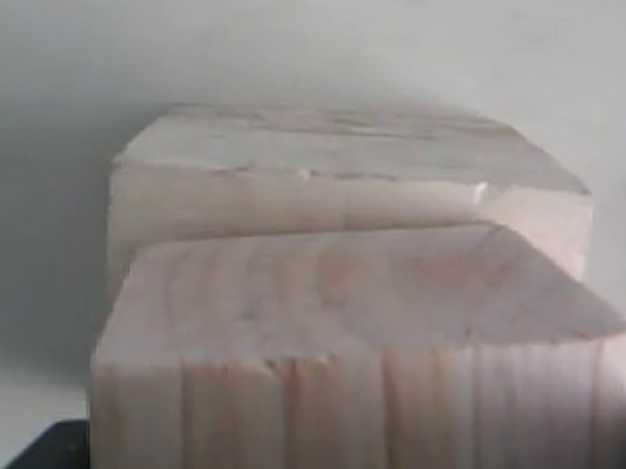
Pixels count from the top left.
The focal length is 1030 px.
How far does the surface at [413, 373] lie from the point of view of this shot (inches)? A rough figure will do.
4
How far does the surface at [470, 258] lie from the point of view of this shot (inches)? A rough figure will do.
6
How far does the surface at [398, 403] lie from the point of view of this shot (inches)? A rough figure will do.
4
